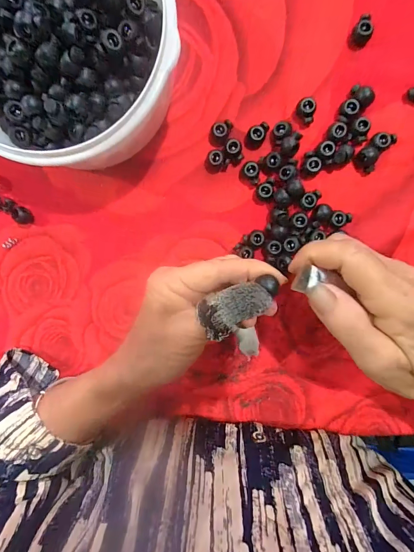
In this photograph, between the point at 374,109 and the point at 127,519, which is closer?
the point at 127,519

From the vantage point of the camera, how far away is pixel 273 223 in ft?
0.856

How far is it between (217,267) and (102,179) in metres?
0.147

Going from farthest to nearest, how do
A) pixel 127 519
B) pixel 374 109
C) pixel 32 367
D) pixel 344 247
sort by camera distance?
pixel 32 367, pixel 374 109, pixel 127 519, pixel 344 247

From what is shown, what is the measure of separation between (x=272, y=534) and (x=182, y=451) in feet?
0.280

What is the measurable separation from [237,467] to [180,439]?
0.051 meters

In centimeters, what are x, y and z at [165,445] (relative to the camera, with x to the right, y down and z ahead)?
(-3.3, 13.6, 24.5)

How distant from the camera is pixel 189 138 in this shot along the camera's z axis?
267mm

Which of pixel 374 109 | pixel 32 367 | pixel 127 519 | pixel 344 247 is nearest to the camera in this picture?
pixel 344 247

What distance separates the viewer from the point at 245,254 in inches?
10.58

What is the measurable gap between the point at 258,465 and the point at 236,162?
23.9 cm

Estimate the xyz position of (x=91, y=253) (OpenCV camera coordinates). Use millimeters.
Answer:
(-105, -21, 279)

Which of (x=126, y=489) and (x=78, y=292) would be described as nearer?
(x=126, y=489)

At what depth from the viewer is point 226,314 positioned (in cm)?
19.3

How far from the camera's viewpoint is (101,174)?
0.897 ft

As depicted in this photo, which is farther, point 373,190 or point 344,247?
point 373,190

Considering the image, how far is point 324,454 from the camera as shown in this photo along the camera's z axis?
9.50 inches

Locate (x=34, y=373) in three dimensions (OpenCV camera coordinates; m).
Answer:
(-0.161, 0.091, 0.285)

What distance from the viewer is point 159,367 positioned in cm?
19.6

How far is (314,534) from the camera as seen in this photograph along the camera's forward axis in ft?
0.591

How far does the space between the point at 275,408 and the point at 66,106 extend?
29.1 centimetres

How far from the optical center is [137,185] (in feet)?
0.890

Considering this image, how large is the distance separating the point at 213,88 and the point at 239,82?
22 millimetres
